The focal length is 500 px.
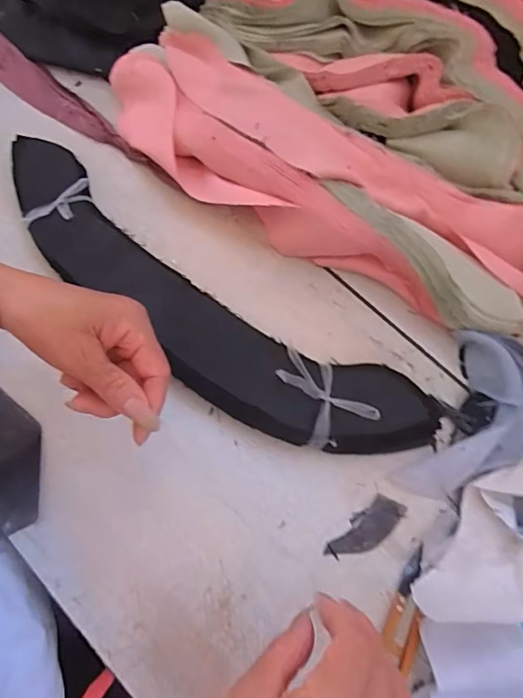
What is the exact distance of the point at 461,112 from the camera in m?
0.442

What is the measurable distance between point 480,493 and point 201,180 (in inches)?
13.43

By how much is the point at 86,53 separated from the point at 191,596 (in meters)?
0.509

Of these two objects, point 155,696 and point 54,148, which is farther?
point 54,148

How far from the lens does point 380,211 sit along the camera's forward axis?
0.411 m

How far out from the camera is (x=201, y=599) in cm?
36.4

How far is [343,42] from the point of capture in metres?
0.467

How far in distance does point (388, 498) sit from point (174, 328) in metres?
0.211

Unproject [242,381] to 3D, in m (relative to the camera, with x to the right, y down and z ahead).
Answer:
(-0.017, 0.024, 0.390)

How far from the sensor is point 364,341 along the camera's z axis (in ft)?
1.455

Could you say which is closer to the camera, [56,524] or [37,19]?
[56,524]

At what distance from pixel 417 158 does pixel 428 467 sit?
26.7 centimetres

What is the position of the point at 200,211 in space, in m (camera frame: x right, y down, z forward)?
(-0.059, -0.129, 0.456)

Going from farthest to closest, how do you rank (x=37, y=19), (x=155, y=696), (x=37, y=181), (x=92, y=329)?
1. (x=37, y=19)
2. (x=37, y=181)
3. (x=155, y=696)
4. (x=92, y=329)

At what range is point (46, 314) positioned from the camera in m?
0.272

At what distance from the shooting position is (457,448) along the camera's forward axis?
1.312 ft

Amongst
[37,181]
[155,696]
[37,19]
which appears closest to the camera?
[155,696]

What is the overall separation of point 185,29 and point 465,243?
328 millimetres

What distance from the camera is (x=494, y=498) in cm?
39.3

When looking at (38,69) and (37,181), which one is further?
(38,69)

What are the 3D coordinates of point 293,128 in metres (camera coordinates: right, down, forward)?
(0.025, -0.186, 0.416)

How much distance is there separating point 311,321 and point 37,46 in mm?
396

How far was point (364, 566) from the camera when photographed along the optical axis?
38.6cm
